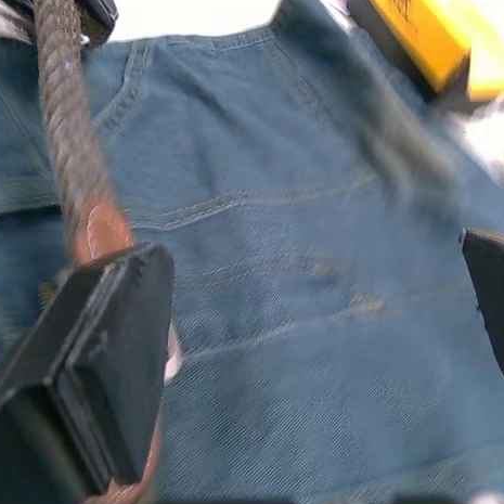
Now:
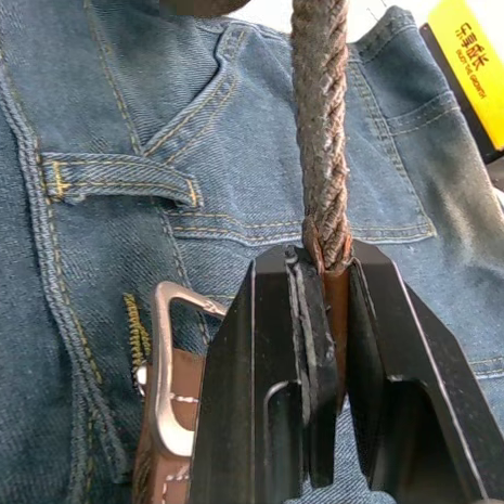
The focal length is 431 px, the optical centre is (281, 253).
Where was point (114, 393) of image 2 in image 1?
hidden
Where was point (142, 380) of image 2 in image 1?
hidden
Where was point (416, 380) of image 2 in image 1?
on the gripper
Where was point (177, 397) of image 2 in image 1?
hidden
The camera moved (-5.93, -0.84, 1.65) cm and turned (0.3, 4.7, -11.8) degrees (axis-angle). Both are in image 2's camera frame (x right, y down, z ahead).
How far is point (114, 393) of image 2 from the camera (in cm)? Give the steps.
In image 1: hidden, so can't triangulate
Depth ≈ 10.4 cm
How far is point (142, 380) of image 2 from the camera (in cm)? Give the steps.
In image 1: hidden, so can't triangulate
Depth ≈ 10.5 cm
